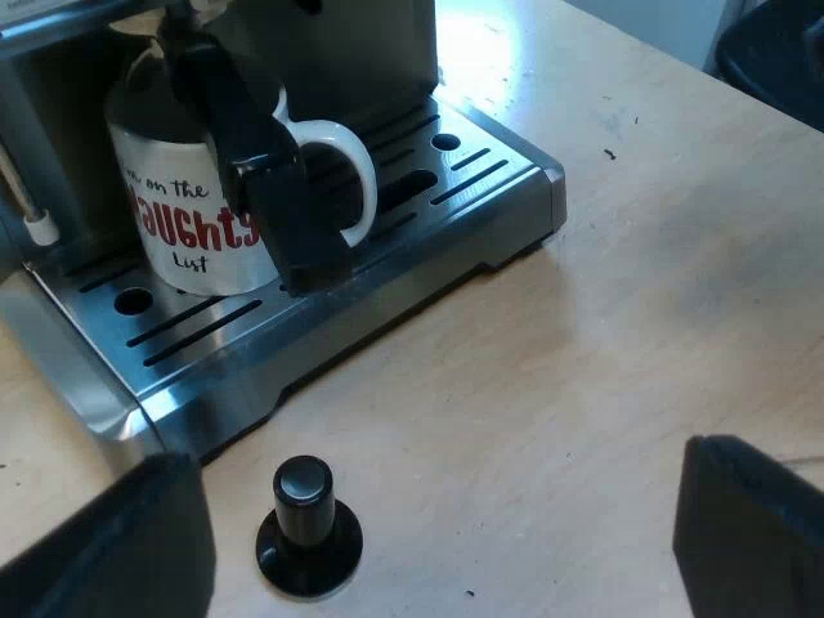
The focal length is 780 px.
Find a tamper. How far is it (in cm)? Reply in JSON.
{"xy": [307, 522], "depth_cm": 32.8}
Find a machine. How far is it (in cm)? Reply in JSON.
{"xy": [424, 258], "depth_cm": 43.8}
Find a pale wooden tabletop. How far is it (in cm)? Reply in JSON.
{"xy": [618, 336], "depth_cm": 47.3}
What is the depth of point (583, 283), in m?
0.501
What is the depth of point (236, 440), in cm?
41.0
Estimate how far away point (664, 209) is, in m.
0.555
